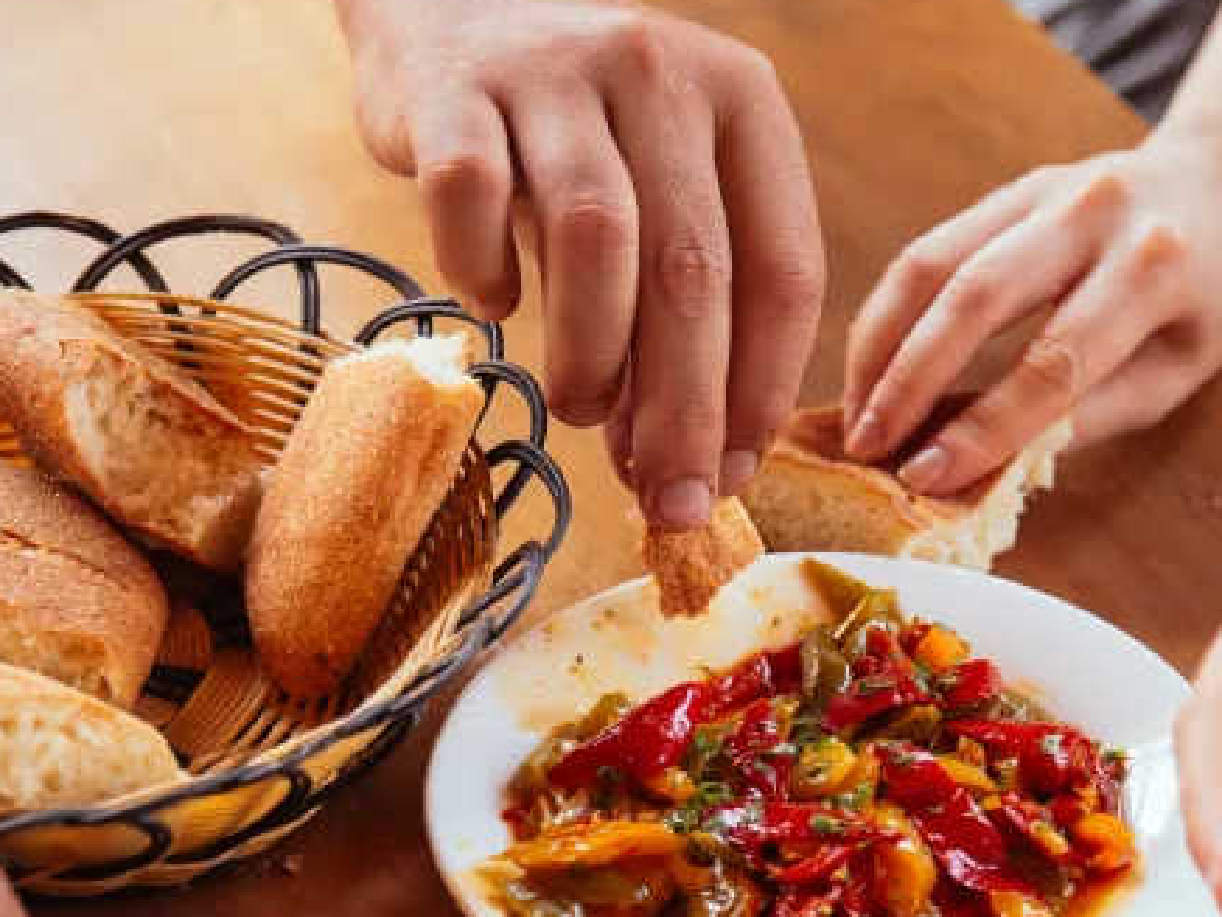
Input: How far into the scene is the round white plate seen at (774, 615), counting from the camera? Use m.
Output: Depth: 0.930 metres.
